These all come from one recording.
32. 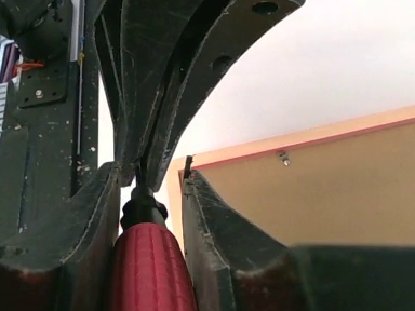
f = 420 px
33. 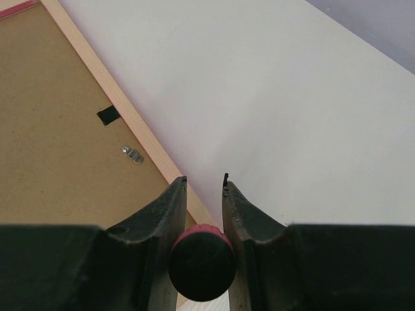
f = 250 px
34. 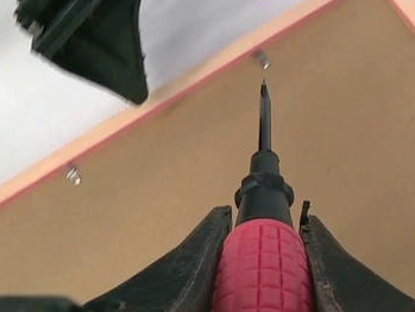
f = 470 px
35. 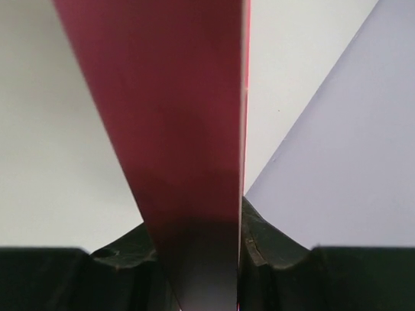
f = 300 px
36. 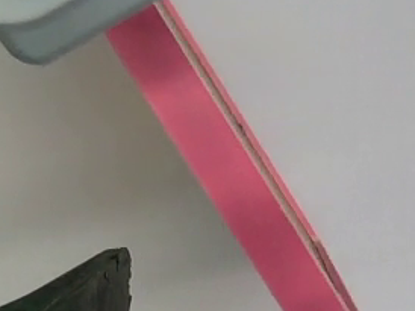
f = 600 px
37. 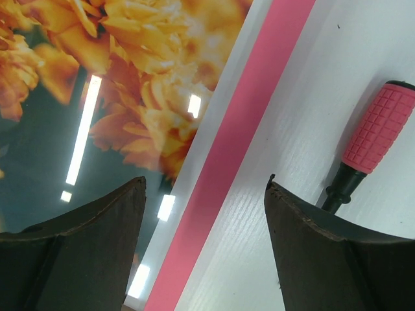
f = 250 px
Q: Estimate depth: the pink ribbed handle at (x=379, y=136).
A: 15.0 cm.
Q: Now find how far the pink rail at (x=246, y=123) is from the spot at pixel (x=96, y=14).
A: 11.7 cm.
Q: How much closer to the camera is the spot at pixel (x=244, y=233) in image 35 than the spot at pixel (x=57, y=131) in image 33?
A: 13.8 cm.
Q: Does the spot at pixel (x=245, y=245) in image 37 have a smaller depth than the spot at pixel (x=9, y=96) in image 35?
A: Yes.
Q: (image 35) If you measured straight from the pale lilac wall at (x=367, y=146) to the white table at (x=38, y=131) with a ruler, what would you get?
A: 47.5 cm.
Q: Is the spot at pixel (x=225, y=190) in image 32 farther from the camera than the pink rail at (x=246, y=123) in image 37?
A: Yes.
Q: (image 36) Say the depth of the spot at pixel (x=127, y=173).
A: 48.3 cm.
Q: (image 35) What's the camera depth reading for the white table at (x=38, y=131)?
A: 27.8 cm.
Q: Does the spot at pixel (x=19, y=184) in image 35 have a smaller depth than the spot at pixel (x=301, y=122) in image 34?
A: Yes.
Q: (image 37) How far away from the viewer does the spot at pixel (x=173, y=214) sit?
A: 18.7 cm.
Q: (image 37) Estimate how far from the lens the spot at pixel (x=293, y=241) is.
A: 10.0 cm.
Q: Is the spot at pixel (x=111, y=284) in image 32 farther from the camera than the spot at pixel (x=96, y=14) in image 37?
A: No.
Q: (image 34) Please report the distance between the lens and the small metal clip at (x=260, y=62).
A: 38.2 cm.
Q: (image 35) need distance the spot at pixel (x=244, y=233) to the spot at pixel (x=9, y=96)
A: 24.5 cm.
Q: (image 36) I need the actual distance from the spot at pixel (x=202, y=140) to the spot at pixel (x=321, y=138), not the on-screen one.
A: 38.0 cm.
